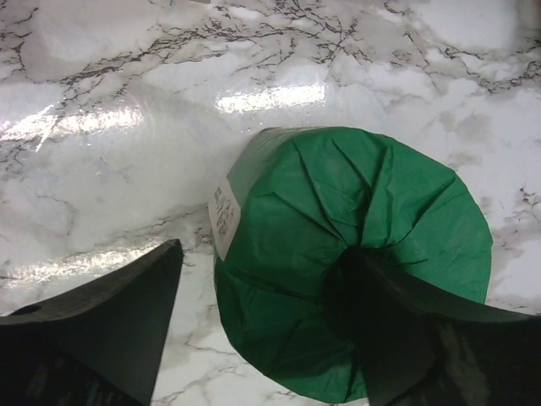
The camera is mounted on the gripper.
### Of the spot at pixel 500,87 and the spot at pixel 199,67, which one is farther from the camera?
The spot at pixel 500,87 is the farther one.

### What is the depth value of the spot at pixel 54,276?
Somewhere near 210 millimetres.

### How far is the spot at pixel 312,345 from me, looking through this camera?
Approximately 118 millimetres.

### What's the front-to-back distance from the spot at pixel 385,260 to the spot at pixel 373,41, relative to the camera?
Depth difference is 98 millimetres.

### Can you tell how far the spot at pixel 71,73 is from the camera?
Maybe 189 millimetres.

